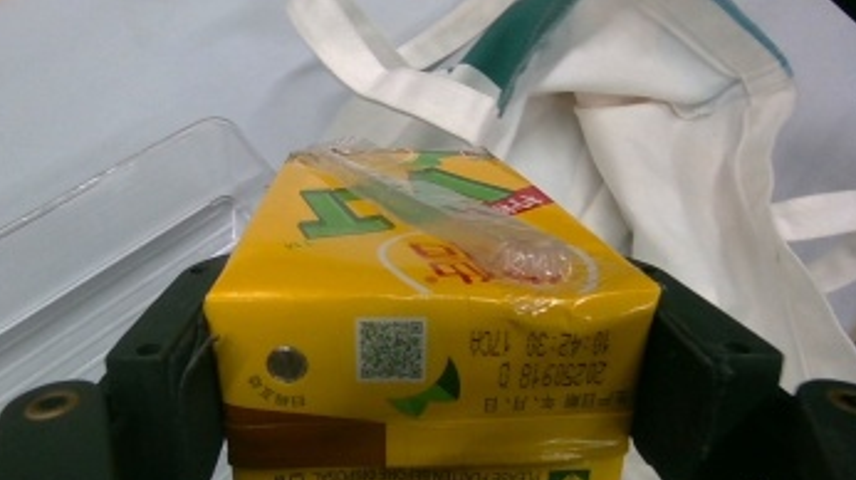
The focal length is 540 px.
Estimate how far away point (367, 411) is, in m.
0.074
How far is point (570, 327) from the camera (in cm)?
6.8
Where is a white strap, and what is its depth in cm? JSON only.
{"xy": [849, 214], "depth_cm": 28.3}
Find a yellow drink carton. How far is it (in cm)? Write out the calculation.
Location: (429, 372)
Endpoints: (217, 336), (649, 323)
Apparent span = √((649 − 217)² + (336 − 323)²) = 432 px
Real span ≈ 5.6 cm
Distance = focal length × real span ÷ apparent span = 540 × 5.6 ÷ 432 = 7.0 cm
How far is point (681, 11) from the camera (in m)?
0.325
